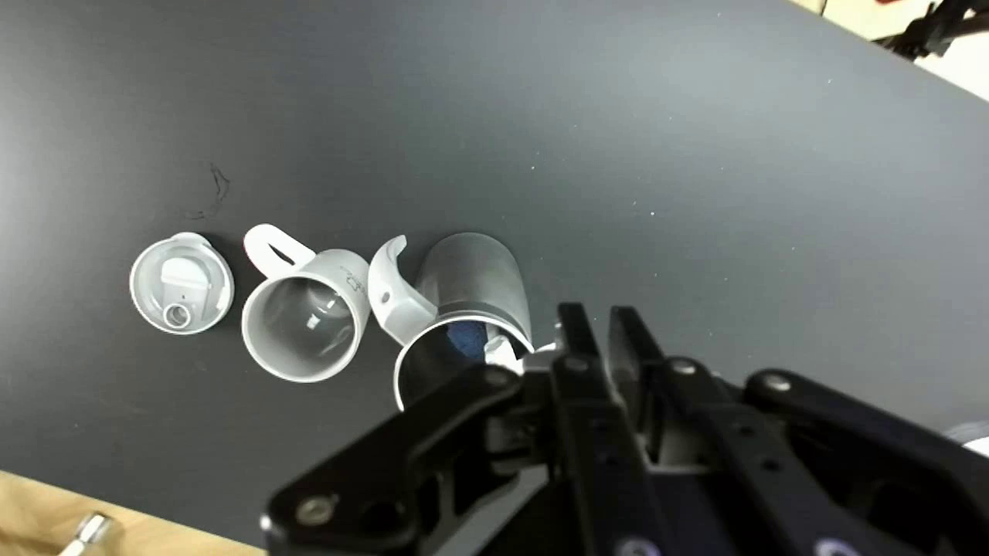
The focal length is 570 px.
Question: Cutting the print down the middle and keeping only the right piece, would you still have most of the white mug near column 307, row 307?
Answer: No

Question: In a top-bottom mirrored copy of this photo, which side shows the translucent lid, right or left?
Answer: Left

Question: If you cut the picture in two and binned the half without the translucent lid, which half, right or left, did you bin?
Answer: Right

